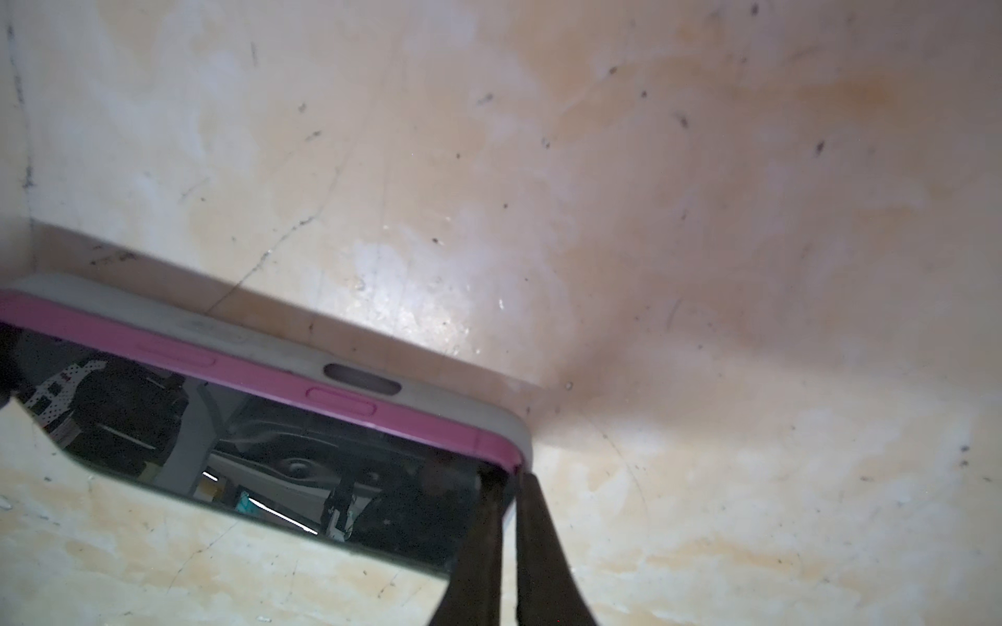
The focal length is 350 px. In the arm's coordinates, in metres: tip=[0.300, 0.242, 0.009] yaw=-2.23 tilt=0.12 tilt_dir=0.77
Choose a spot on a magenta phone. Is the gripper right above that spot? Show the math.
Magenta phone: at (214, 411)
Spot straight below the gripper: (509, 455)
Gap right in the image ≈ -0.078 m
Gap up in the image ≈ 0.022 m
Image right, in the arm's axes = (cos(yaw), sin(yaw)) = (cos(-2.23), sin(-2.23)) = (-0.612, -0.790)
Image up, in the arm's axes = (-sin(yaw), cos(yaw)) = (0.790, -0.612)
Move = gap right × image right + gap up × image up = -0.078 × (-0.612, -0.790) + 0.022 × (0.790, -0.612) = (0.065, 0.048) m
Target = tip + move = (0.300, 0.242) + (0.065, 0.048) = (0.365, 0.290) m
Length of the move = √(0.065² + 0.048²) = 0.081 m
Lined up (within 0.02 m)? 0.081 ≥ 0.02, so no
